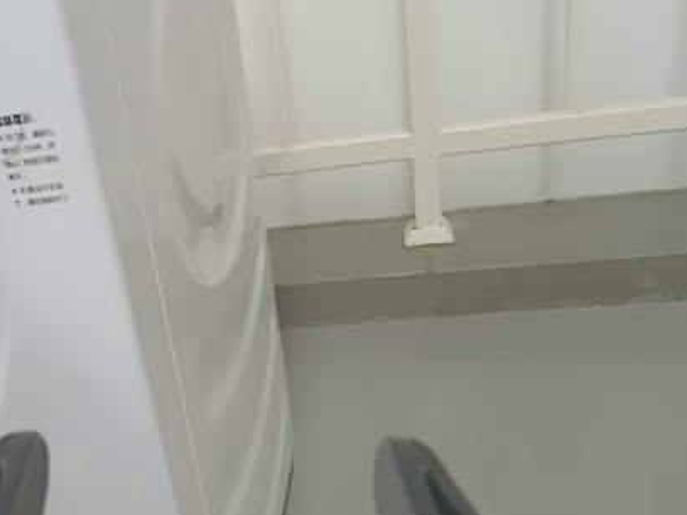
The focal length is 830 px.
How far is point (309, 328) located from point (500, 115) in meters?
0.385

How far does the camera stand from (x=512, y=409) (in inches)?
38.12

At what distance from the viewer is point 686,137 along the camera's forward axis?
4.253 feet

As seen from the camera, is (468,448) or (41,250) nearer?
(41,250)

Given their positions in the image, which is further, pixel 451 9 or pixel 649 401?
pixel 451 9

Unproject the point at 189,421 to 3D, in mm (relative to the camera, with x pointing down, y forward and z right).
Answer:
(98, 489, -91)

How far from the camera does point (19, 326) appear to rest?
40.8 centimetres

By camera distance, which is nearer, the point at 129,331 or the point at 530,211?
the point at 129,331

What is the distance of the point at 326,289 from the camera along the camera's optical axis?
117.8 centimetres

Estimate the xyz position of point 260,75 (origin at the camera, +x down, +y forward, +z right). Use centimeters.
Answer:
(-24.8, 116.8, -11.6)

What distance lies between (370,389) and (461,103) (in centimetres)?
42.0

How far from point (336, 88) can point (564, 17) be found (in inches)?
11.45

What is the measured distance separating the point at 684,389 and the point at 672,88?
40.6 centimetres

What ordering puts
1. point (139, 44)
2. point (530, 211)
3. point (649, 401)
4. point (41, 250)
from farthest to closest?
point (530, 211) → point (649, 401) → point (139, 44) → point (41, 250)

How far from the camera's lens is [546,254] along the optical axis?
1.196 metres

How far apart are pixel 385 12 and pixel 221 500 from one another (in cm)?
76.8

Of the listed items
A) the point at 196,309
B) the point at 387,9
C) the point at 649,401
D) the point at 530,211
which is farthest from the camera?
the point at 530,211

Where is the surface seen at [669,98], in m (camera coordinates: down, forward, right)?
(-0.199, 1.176, 0.404)

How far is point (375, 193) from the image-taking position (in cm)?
125.9

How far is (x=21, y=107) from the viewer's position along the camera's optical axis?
363 mm

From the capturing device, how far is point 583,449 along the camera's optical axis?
2.903ft

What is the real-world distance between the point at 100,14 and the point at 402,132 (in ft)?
2.653

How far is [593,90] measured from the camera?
1.180 meters
